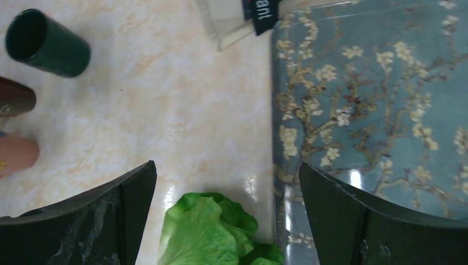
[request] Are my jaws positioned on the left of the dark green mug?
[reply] no
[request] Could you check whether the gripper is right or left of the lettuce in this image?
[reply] right
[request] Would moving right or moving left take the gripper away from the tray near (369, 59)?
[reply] left
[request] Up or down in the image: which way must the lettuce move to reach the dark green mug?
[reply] up
